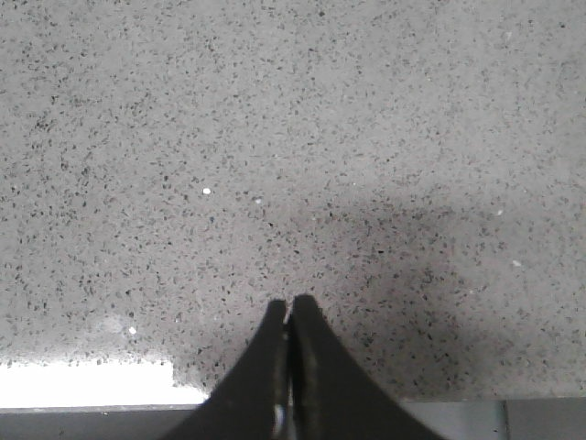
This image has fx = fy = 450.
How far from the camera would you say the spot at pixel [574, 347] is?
24cm.
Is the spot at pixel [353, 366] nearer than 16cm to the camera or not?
Yes.
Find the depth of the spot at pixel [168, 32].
26cm.
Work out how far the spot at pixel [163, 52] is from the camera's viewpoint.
26cm.
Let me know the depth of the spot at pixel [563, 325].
24cm.
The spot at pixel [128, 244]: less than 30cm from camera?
Yes.
